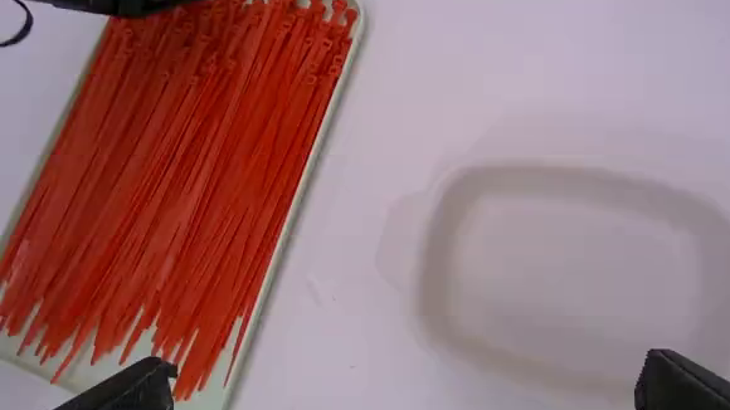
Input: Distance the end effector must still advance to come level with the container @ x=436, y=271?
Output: About 0.212m
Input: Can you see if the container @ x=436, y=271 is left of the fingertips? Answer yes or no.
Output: No
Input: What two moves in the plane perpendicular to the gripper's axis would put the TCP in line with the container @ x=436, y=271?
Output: Right by 0.020m, down by 0.117m
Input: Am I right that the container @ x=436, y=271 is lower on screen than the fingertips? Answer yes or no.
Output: No
